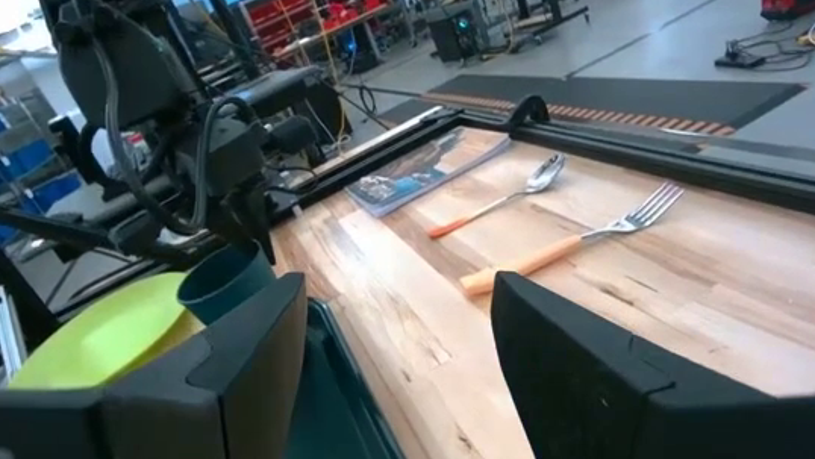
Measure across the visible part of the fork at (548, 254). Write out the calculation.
Physical size ≈ 21.3 cm
Opposite edges: (466, 293), (682, 192)
Size in the image = √((682 − 466)² + (293 − 192)²) = 238 px
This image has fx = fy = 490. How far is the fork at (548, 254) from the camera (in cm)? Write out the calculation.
Depth = focal length × physical size ÷ size in the image = 490 × 21.3 ÷ 238 = 43.9 cm
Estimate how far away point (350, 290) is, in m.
0.520
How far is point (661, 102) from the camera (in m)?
2.553
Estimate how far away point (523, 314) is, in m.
0.089
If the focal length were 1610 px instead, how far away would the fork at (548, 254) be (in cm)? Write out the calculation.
Depth = focal length × physical size ÷ size in the image = 1610 × 21.3 ÷ 238 = 144.1 cm
